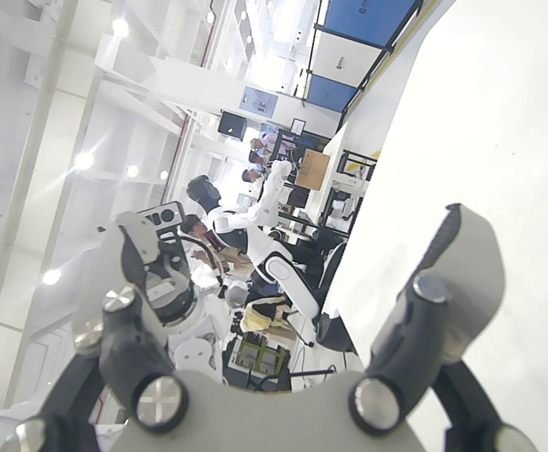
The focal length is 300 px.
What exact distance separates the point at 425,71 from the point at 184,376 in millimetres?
611

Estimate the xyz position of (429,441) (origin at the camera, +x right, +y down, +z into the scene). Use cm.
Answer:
(11.9, 16.3, 22.1)

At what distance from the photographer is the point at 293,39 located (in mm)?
4758

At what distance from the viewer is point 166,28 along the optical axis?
379.3cm

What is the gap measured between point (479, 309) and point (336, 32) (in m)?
3.995

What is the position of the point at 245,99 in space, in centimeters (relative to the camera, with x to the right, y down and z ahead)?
(-37.1, -178.9, 385.1)

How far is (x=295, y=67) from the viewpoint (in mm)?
4801

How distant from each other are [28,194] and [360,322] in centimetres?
352.3

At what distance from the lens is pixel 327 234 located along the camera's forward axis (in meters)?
2.144

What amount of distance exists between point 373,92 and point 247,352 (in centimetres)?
344.7

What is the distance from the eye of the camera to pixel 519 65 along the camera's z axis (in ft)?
0.821

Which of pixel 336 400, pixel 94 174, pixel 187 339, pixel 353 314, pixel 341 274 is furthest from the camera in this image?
pixel 94 174

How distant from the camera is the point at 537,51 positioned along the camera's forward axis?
0.764 ft

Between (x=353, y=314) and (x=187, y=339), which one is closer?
(x=187, y=339)

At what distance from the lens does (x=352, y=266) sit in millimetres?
552

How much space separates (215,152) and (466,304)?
205.56 inches

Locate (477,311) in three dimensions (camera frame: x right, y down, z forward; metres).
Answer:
(0.056, 0.023, 0.077)

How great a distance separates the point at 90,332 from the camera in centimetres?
8.0

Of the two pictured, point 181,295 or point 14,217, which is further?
point 14,217

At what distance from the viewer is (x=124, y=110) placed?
374.2 centimetres

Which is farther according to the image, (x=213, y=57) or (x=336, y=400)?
(x=213, y=57)

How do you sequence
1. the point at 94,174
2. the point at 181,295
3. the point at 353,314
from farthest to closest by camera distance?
1. the point at 94,174
2. the point at 353,314
3. the point at 181,295

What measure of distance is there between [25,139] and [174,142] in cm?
235.5
